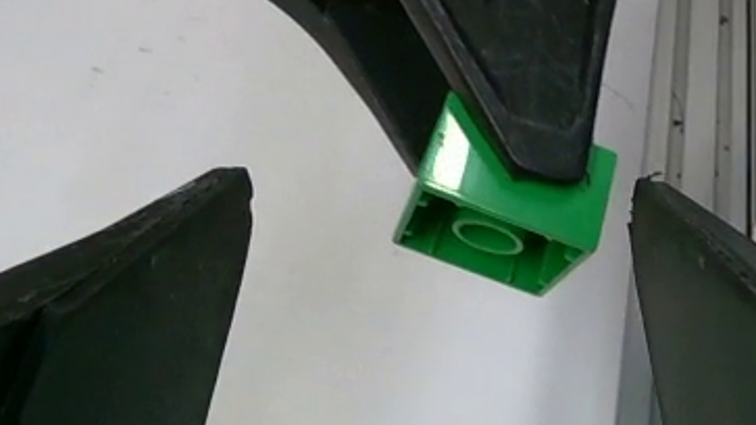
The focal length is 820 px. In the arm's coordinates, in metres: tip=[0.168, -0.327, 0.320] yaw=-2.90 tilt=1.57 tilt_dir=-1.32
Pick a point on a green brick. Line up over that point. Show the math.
Green brick: pixel (517, 232)
Where the gripper would land: (435, 197)
Gap right in the picture ≈ 0.014 m
Gap up in the picture ≈ -0.006 m
Picture right, in the arm's axes = (cos(yaw), sin(yaw)) = (cos(-2.90), sin(-2.90)) = (-0.971, -0.239)
Picture up, in the arm's axes = (-sin(yaw), cos(yaw)) = (0.239, -0.971)
Move = gap right × picture right + gap up × picture up = 0.014 × (-0.971, -0.239) + (-0.006) × (0.239, -0.971) = (-0.015, 0.002) m
Target = tip + move = (0.168, -0.327) + (-0.015, 0.002) = (0.153, -0.325) m
Length of the move = √((-0.015)² + 0.002²) = 0.015 m
Lined up before moving (within 0.02 m)? 0.015 < 0.02, so yes
